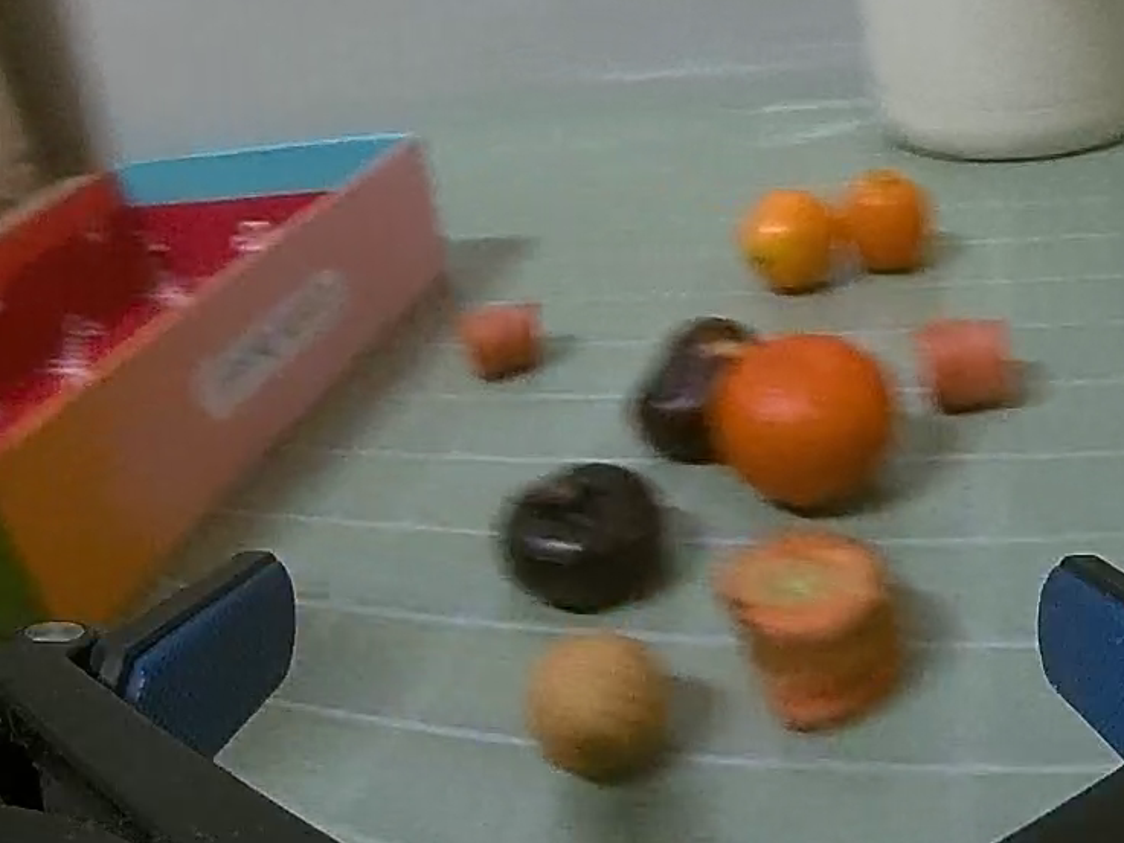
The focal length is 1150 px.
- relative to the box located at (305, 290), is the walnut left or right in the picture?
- right
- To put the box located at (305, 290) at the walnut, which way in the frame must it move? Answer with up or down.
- down
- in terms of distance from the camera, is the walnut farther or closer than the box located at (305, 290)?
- closer
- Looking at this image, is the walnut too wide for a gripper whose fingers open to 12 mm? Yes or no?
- yes
